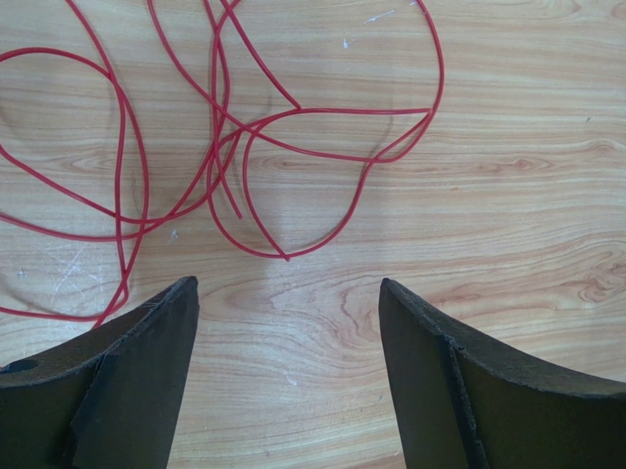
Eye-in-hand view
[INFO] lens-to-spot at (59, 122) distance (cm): 17.1
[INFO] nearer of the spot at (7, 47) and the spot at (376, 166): spot at (7, 47)
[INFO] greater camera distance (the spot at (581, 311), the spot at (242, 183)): spot at (581, 311)
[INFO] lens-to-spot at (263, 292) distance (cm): 21.1
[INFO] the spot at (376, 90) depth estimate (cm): 21.8
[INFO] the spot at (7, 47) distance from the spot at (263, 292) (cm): 15.1
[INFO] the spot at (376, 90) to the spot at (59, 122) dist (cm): 14.8
